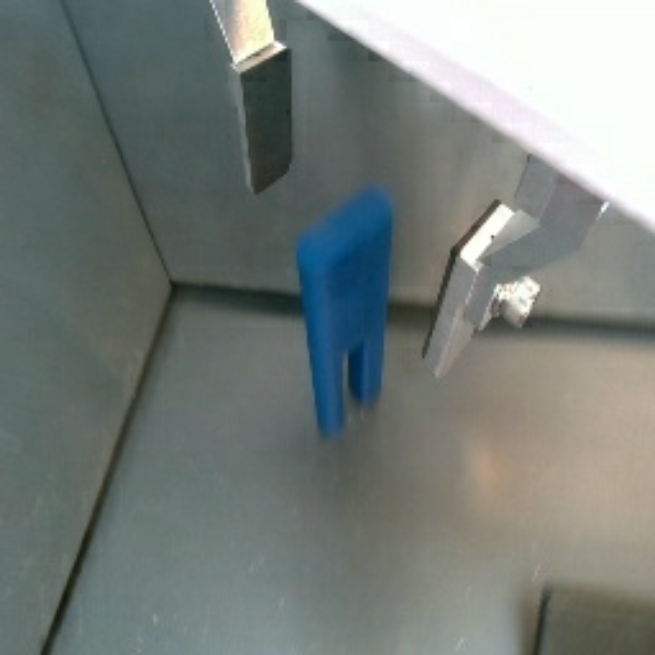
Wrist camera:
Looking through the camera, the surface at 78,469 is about 201 mm away.
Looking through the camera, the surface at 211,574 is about 191 mm away.
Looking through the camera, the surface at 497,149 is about 225 mm away.
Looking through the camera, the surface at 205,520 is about 203 mm away.
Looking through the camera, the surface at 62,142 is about 235 mm away.
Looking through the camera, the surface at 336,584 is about 185 mm away.
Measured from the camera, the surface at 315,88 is 237 mm away.
